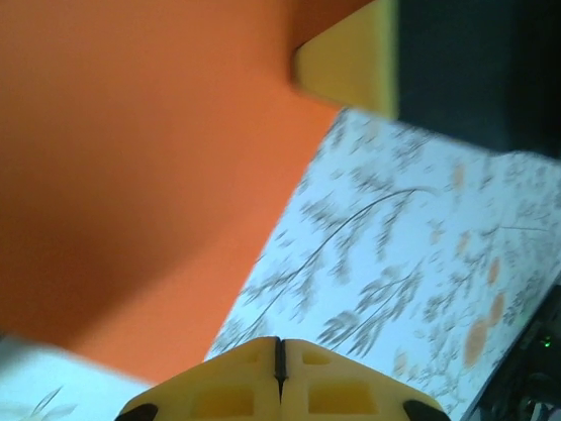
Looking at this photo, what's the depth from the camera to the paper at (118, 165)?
around 10.6 cm

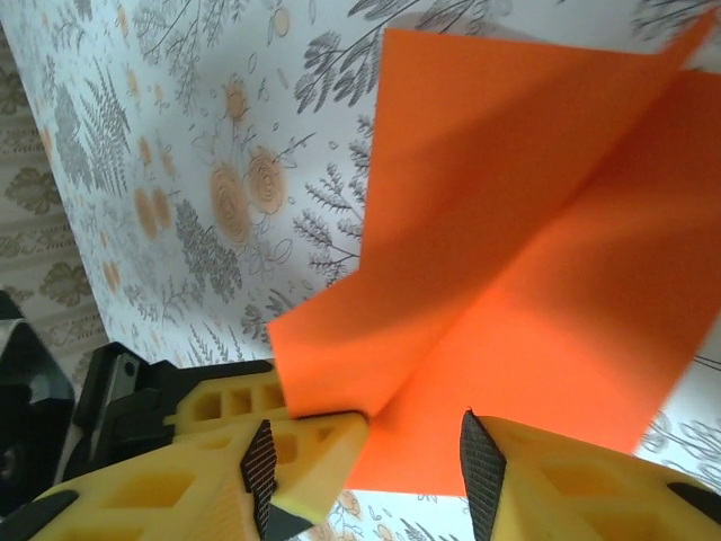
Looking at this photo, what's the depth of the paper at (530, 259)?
around 11.0 cm

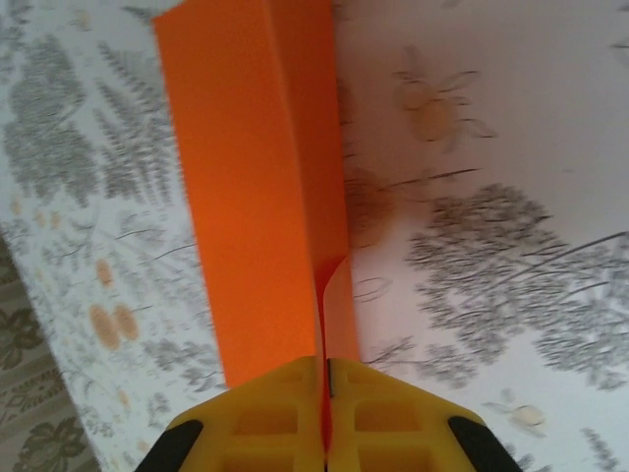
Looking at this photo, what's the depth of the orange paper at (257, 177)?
around 14.7 cm

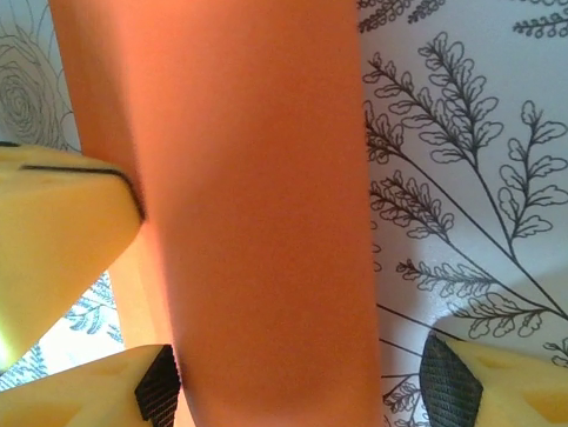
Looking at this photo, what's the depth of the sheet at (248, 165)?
around 7.2 cm

